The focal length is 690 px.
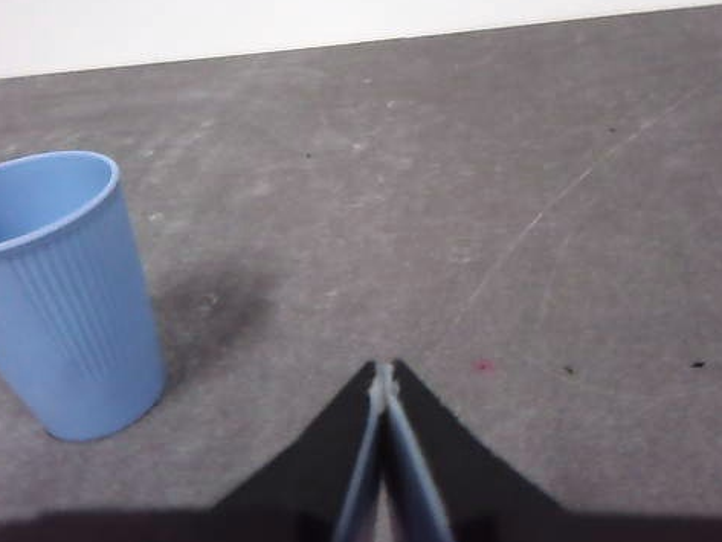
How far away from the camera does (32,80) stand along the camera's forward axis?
2.670ft

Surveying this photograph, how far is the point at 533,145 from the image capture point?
1.570 feet

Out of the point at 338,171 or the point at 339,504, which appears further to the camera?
the point at 338,171

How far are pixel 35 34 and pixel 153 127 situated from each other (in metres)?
0.29

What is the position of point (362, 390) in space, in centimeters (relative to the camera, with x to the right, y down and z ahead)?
(0.0, 2.0, 11.5)

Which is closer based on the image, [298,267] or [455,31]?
[298,267]

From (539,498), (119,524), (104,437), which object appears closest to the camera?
(119,524)

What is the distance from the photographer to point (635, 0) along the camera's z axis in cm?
69.0

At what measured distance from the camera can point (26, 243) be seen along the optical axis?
0.24 meters

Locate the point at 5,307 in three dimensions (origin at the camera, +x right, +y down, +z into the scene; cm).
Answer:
(-12.7, 1.3, 25.3)

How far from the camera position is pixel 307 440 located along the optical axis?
9.7 cm

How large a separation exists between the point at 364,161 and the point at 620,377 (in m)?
0.27

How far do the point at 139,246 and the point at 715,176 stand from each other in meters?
0.36

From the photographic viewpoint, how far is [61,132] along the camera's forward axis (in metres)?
0.65

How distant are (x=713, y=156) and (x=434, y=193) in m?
0.18

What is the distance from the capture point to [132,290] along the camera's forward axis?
11.06 inches

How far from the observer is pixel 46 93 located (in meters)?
0.76

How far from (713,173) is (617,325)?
0.528 feet

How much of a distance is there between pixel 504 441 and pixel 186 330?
0.18 meters

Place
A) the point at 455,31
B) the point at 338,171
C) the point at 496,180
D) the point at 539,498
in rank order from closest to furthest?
the point at 539,498 → the point at 496,180 → the point at 338,171 → the point at 455,31

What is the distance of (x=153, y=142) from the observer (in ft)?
1.95

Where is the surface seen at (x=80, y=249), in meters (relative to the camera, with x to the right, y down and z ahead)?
(-0.101, -0.008, 0.252)

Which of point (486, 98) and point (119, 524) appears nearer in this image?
point (119, 524)
